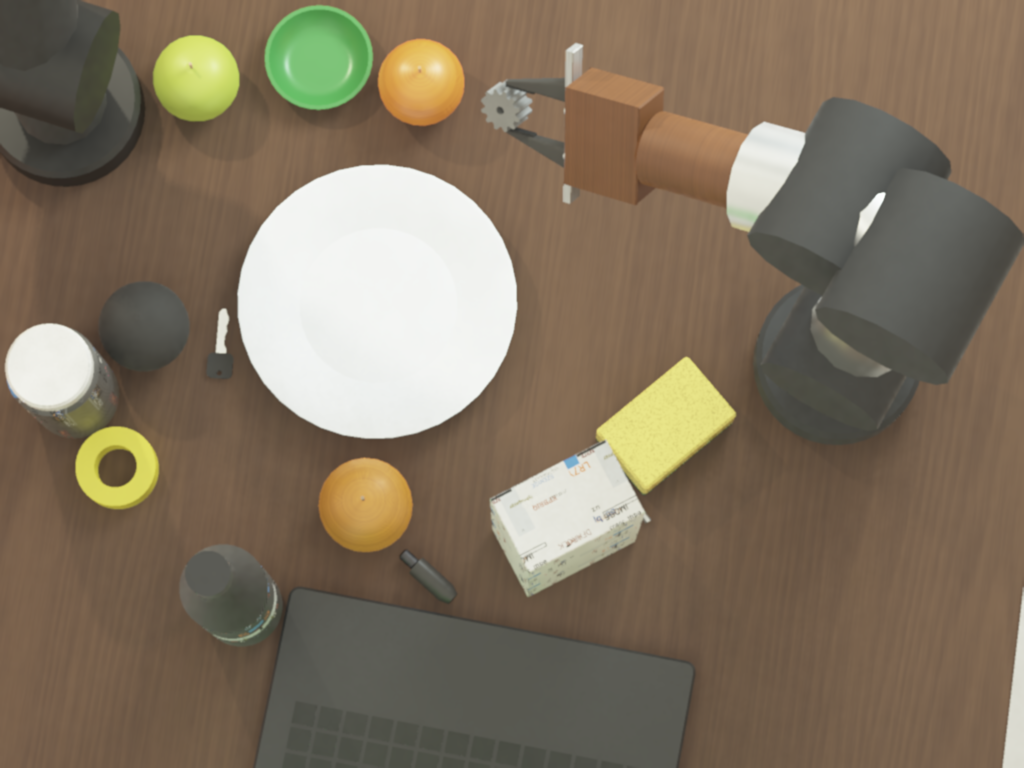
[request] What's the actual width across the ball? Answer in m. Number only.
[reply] 0.07
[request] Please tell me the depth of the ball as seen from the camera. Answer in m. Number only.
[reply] 2.02
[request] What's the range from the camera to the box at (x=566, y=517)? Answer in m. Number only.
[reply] 1.89
